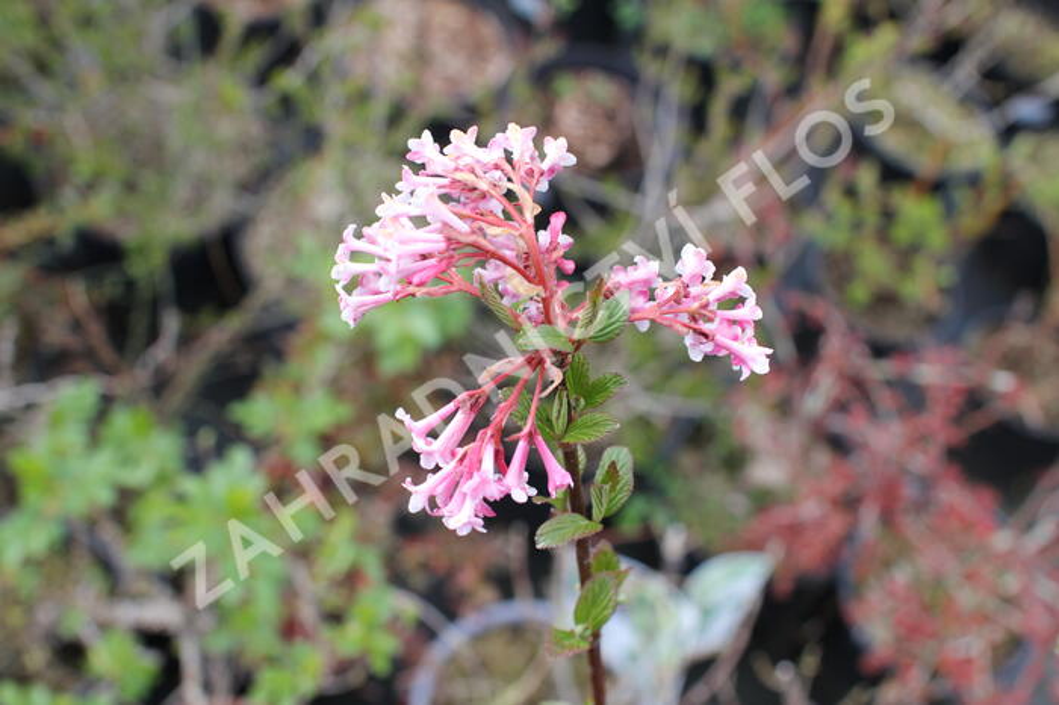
[request] Is the green leaf at (611,483) more distant from the camera than 10 centimetres?
A) No
B) Yes
[reply] B)
[request] Compute the depth of the surface at (699,310) in camera coordinates.
A) 20.2 centimetres
B) 29.2 centimetres
[reply] A)
[request] The surface at (415,277) — depth?
A) 9.2 centimetres
B) 19.5 centimetres
[reply] B)
[request] How far is the surface at (699,310) from the green leaf at (611,483)?
A) 1.6 centimetres
B) 0.8 centimetres
C) 7.1 centimetres
D) 3.3 centimetres
[reply] D)
[request] Tell me how far into the scene the surface at (501,267) sits, measured from the camera.
A) 30.7 centimetres
B) 20.1 centimetres
[reply] B)
[request] In the actual world, the surface at (501,267) is how far from the surface at (415,277)?
A) 1.5 centimetres
B) 2.9 centimetres
[reply] A)
